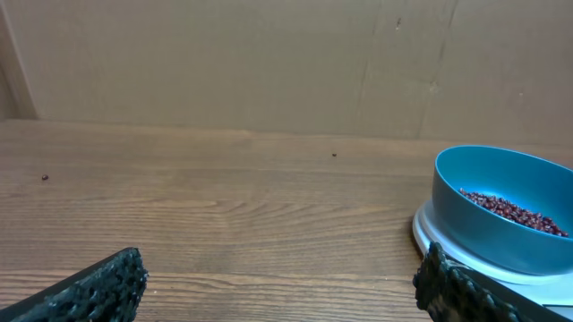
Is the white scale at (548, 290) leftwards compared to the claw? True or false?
false
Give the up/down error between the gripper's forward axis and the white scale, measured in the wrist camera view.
6.4 inches down
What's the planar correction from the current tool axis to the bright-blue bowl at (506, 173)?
11.0 inches to the right; 4.1 inches down
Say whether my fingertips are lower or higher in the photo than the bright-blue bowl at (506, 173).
lower
